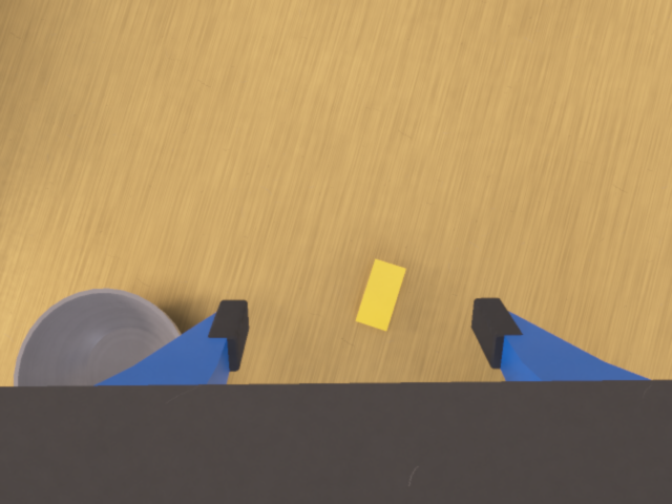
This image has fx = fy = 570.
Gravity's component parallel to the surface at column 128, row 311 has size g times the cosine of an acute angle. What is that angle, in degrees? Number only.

37

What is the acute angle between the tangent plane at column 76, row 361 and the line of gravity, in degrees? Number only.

49

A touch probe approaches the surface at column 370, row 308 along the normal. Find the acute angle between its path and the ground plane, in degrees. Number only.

90

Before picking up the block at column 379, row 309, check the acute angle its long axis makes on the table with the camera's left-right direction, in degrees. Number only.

72

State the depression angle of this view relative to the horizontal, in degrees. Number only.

83

